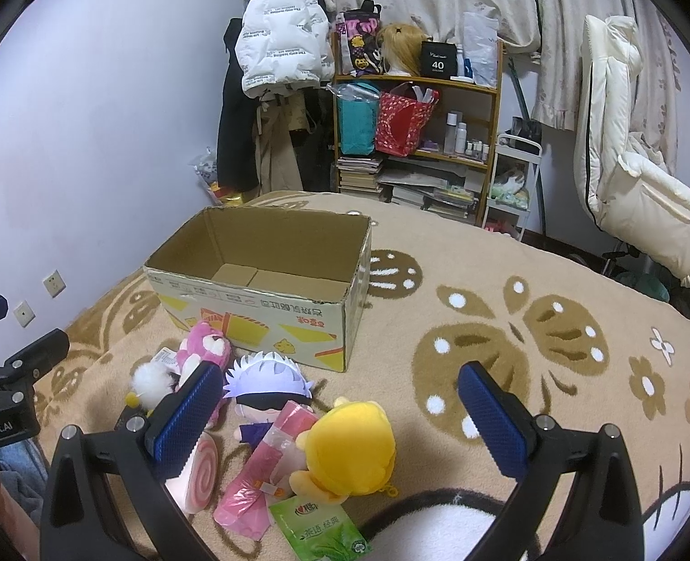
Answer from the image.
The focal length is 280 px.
1. Which one's further back, point (379, 140) or point (377, 520)?
I think point (379, 140).
2. What is the distance between the camera and point (165, 296)?
Depth: 29.1 centimeters.
3. please estimate depth for point (205, 113)
Estimated at 105.8 centimeters.
4. How far does point (205, 113) sit from point (165, 296)?
My estimate is 122.4 centimeters.
5. Camera distance of point (167, 164)?
Its depth is about 101.7 centimeters.
6. Tell me the distance from the viewpoint to point (275, 121).
Maybe 106.7 centimeters.
7. For this image, determine the depth of point (285, 111).
The camera is 106.1 centimeters from point (285, 111).
